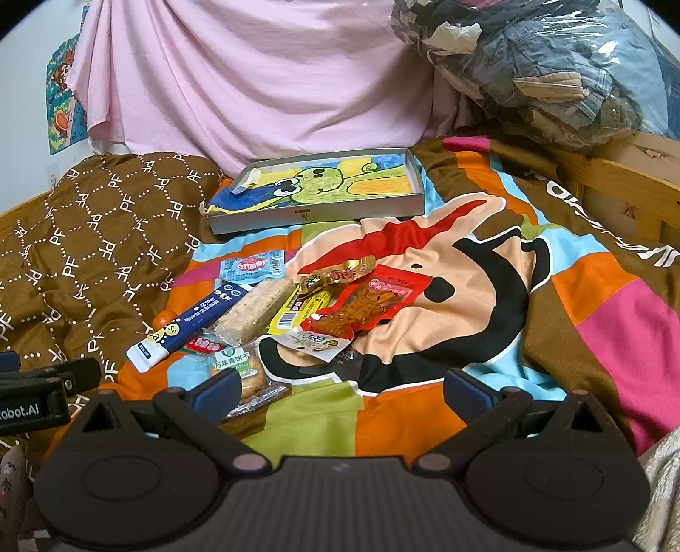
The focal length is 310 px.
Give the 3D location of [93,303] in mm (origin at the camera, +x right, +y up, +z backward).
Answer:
(-347, -13, -337)

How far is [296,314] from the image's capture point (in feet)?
1.163

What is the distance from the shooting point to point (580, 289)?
0.730ft

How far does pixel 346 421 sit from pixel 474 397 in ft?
0.484

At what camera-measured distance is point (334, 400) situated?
252 millimetres

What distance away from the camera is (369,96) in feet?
2.044

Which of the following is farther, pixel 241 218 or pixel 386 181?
pixel 386 181

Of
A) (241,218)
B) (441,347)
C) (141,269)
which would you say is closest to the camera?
(441,347)

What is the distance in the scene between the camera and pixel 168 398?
0.256 ft

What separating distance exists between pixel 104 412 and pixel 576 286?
32.4 centimetres

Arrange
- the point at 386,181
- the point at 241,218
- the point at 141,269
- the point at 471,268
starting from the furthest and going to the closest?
the point at 386,181 > the point at 241,218 > the point at 141,269 > the point at 471,268

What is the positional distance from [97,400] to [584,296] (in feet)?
1.056

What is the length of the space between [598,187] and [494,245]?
0.971 ft

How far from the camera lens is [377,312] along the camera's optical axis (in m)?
0.315

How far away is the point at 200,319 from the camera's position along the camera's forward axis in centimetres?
33.6

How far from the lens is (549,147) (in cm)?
44.8

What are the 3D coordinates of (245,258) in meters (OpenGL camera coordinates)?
(-0.137, 0.052, -0.430)

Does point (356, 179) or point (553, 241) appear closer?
point (553, 241)

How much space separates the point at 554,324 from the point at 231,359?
27.9cm

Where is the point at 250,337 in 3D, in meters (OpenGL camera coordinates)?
(-0.097, -0.045, -0.319)

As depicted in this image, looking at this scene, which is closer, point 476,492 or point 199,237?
point 476,492

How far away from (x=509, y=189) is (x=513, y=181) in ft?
0.098

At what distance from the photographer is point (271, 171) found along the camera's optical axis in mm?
663
